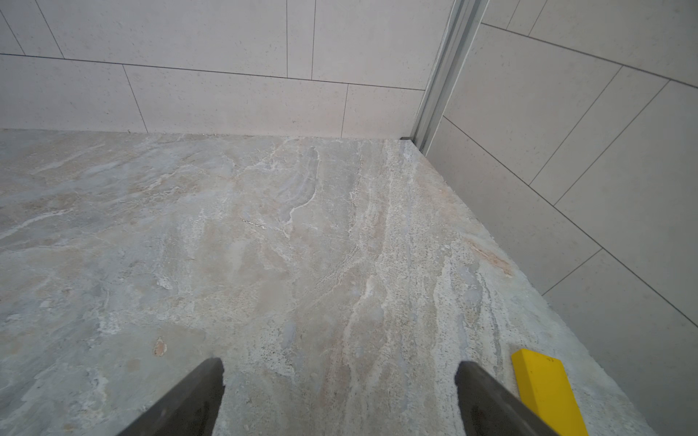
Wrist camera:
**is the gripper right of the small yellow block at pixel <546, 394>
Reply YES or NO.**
NO

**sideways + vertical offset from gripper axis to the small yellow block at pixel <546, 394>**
Right: 144 millimetres, then down: 82 millimetres

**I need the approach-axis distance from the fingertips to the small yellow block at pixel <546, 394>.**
Approximately 43 millimetres

